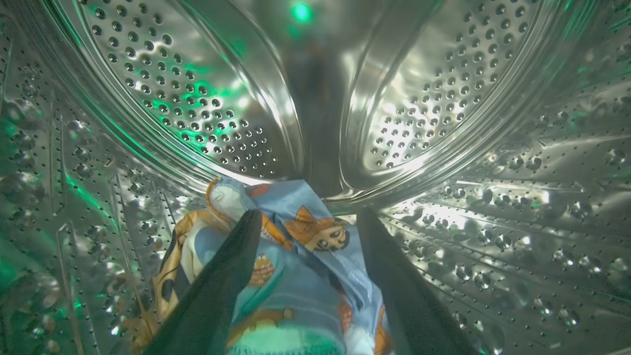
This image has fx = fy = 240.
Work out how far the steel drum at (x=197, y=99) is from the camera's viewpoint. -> 284 mm
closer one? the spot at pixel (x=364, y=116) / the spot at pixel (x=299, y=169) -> The spot at pixel (x=364, y=116)
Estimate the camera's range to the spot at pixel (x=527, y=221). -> 216 mm
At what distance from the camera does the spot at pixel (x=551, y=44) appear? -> 222 mm
